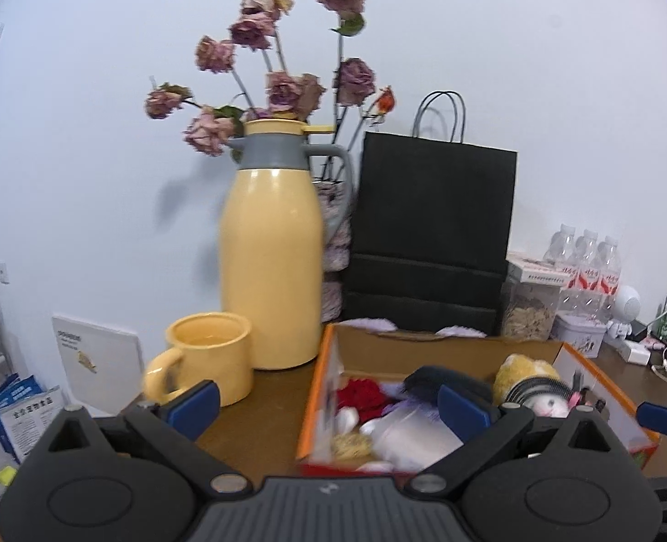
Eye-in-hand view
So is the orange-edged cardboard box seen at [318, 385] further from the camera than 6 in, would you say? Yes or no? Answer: yes
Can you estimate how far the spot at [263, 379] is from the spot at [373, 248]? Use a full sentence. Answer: In the real scene, the spot at [373, 248] and the spot at [263, 379] are separated by 266 mm, point to point.
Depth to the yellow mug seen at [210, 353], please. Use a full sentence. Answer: From the viewpoint of this photo, the yellow mug seen at [210, 353] is 311 mm away.
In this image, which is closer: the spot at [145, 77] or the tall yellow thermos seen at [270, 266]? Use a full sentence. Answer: In this photo, of the spot at [145, 77] and the tall yellow thermos seen at [270, 266], the one closer to the camera is the tall yellow thermos seen at [270, 266].
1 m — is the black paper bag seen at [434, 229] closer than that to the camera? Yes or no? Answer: yes
